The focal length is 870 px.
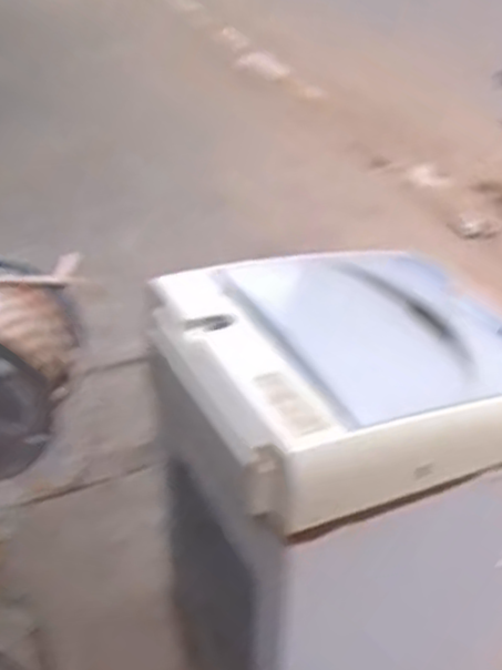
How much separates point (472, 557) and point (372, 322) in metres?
0.414

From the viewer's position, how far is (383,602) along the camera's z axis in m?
1.353

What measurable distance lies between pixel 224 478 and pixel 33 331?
1.469 feet

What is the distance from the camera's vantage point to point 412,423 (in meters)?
1.133

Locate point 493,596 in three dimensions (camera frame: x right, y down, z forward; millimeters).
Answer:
(409, 442, 1414)

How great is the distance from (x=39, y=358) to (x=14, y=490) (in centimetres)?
94.5

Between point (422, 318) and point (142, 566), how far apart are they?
109.1cm

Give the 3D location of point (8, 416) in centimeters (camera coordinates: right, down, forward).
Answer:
(-38.7, 13.6, 139.3)

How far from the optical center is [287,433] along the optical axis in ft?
3.797

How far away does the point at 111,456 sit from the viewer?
7.922ft

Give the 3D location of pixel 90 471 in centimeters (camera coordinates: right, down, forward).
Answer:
(-44.1, 38.5, 237.8)

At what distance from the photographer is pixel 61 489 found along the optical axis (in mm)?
2390

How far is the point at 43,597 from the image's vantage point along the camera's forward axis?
6.700 ft

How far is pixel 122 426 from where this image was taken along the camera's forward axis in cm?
245.5

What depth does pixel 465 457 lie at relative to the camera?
120.1 centimetres

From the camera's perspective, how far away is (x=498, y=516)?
132.7 centimetres
